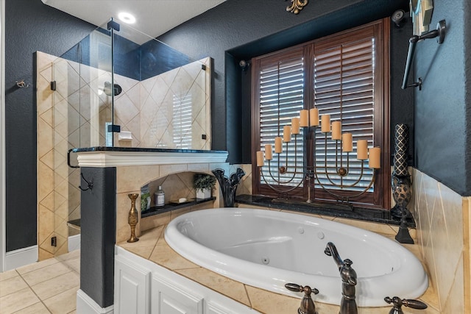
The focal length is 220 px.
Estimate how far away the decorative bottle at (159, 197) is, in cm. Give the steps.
Edge pixels: (159, 185), (159, 206)
Physical span ≈ 17.8 cm
Span in the image = 206 - 185 = 21 px
Depth = focal length · physical span / span in the image = 220 · 17.8 / 21 = 186.5 cm
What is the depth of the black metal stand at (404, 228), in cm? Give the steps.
Edge pixels: (403, 208), (411, 244)
Physical span ≈ 21.6 cm
Span in the image = √((411 - 403)² + (244 - 208)²) = 37 px
Depth = focal length · physical span / span in the image = 220 · 21.6 / 37 = 128.4 cm
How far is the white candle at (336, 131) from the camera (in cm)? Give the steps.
Edge pixels: (336, 121), (336, 140)
Physical span ≈ 15.0 cm
Span in the image = 140 - 121 = 19 px
Depth = focal length · physical span / span in the image = 220 · 15.0 / 19 = 173.7 cm
